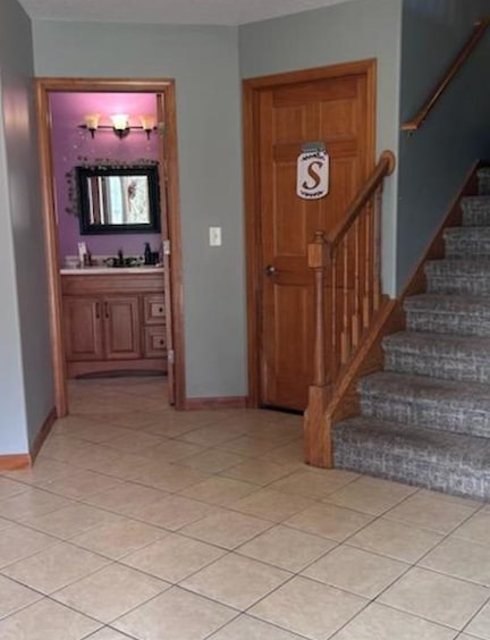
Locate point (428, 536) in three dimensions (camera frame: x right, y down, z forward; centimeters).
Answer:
(71, 84, 273)

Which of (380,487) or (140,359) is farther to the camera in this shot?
(140,359)

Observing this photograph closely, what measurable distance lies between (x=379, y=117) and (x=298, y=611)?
8.68 ft

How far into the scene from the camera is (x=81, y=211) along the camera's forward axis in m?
6.17

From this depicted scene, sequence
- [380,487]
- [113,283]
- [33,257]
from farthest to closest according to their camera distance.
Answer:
[113,283] → [33,257] → [380,487]

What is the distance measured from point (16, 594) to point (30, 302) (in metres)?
1.80

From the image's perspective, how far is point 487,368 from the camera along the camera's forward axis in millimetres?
3457

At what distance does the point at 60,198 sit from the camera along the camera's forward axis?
20.2 feet

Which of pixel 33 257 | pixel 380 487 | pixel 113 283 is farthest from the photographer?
pixel 113 283

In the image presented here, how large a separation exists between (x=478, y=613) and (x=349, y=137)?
270cm

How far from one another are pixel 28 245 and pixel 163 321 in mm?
1969

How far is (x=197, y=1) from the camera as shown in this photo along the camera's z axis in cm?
388

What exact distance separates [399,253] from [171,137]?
1.59m

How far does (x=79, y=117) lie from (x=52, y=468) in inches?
136

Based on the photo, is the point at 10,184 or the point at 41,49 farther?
the point at 41,49

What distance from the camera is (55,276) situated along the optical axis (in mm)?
4381

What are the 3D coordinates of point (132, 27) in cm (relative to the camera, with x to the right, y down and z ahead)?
(-67, -173, 430)

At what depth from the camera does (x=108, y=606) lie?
230cm

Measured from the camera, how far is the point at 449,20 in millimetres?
4234

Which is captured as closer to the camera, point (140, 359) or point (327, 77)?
point (327, 77)

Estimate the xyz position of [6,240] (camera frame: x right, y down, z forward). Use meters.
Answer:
(-1.13, -0.38, 3.44)

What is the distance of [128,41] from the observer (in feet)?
14.1

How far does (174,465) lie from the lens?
11.9ft
